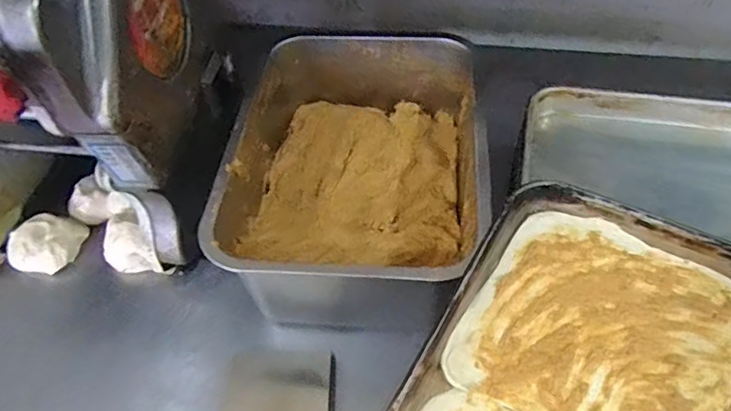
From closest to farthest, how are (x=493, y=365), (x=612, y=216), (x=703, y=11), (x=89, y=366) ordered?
(x=493, y=365)
(x=612, y=216)
(x=89, y=366)
(x=703, y=11)

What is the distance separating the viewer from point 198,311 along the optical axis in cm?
64.2

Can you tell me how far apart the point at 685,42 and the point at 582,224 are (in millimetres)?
607

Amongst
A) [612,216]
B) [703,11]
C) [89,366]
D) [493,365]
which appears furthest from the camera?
[703,11]

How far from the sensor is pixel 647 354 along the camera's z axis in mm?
389

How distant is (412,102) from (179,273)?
36.3 centimetres

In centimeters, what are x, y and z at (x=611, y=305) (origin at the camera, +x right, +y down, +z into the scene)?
(19.1, 7.8, 41.4)

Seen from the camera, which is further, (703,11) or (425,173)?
(703,11)

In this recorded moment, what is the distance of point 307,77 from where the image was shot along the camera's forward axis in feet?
2.36

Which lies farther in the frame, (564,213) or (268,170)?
(268,170)

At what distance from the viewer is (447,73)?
2.271ft

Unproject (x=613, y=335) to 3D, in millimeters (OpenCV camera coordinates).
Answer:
(186, 97, 398)

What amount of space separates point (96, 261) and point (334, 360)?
1.063 feet

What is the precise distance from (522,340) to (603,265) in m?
0.10

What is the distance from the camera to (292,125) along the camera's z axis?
0.72 meters

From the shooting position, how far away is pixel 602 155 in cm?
56.8

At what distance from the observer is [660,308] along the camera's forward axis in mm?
409

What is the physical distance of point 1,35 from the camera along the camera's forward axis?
385 millimetres

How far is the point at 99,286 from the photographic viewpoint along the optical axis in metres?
0.65

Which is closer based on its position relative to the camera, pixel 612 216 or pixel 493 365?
pixel 493 365

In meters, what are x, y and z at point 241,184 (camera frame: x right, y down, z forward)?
(-0.127, -0.022, 0.561)

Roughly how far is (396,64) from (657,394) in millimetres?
484

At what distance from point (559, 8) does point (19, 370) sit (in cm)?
92.8
